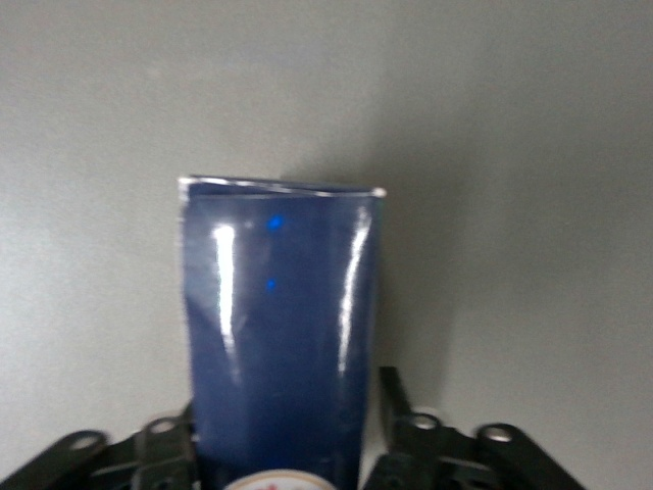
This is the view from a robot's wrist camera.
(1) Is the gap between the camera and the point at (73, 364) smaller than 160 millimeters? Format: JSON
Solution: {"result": false}
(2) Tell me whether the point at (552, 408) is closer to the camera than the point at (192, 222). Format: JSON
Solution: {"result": false}
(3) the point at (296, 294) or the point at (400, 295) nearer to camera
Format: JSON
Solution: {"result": "point at (296, 294)"}
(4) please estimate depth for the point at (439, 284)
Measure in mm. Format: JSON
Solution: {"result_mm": 198}
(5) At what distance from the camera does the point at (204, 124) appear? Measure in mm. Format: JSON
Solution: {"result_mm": 196}
